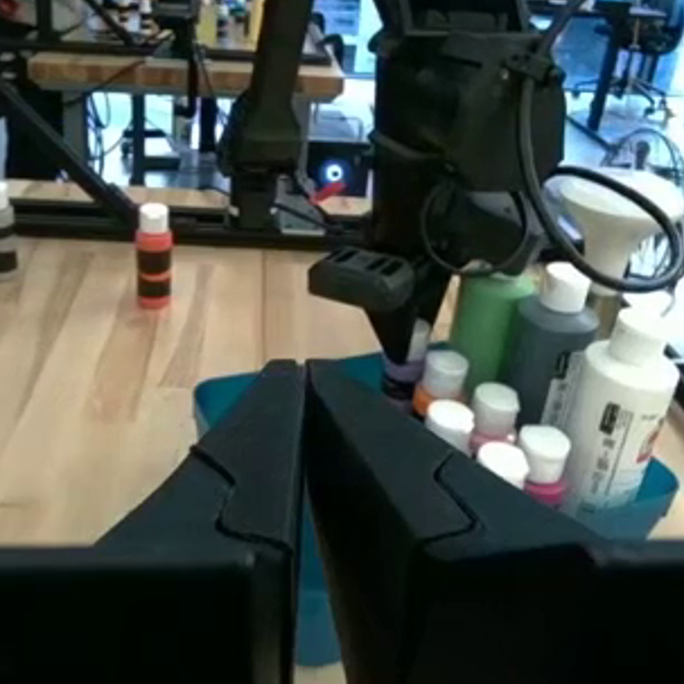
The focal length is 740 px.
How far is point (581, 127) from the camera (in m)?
4.075
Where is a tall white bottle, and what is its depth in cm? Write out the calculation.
Location: (624, 391)
Edge pixels: (587, 509), (648, 313)
Span in the image = √((648 − 587)² + (509 − 313)²) = 205 px
Actual span ≈ 11.5 cm
Depth = focal length × actual span ÷ span in the image = 740 × 11.5 ÷ 205 = 41.5 cm
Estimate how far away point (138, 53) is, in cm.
175.8
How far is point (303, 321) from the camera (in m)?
0.708
